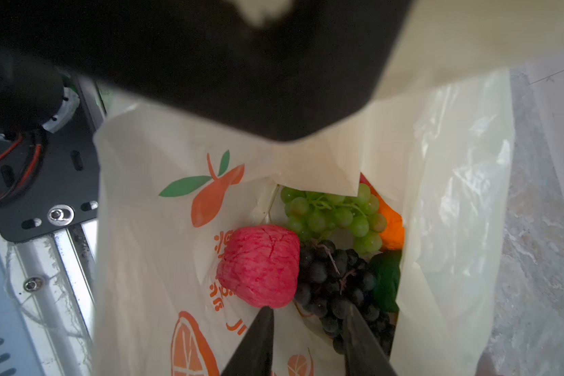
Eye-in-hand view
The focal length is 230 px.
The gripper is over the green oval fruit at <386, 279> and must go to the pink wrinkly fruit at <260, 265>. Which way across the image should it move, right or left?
left
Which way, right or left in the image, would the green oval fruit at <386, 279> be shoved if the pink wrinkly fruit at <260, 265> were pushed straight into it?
right
